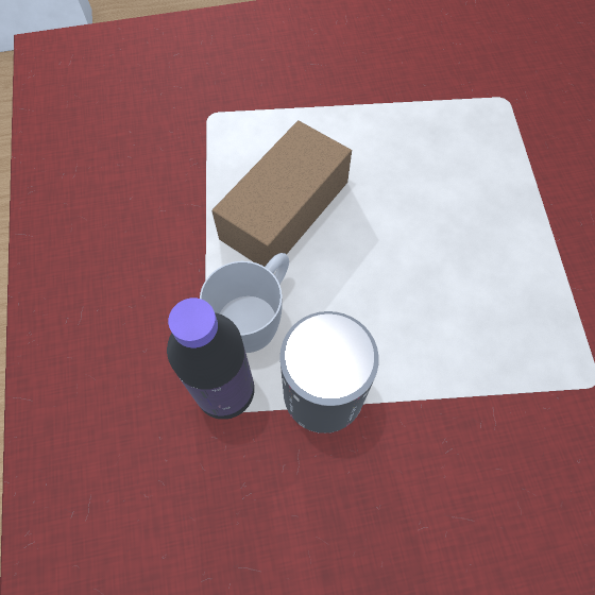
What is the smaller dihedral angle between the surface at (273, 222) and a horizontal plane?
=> 0 degrees
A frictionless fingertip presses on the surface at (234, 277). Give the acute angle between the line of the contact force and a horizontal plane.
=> 4 degrees
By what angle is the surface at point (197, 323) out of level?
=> 0 degrees
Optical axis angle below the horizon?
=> 65 degrees
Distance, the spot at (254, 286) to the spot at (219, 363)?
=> 0.157 metres
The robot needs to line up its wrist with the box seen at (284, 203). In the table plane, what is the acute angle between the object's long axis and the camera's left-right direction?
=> 54 degrees
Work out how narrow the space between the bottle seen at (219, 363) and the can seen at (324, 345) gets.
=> 0.027 metres
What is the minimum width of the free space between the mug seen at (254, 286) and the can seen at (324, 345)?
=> 0.028 metres
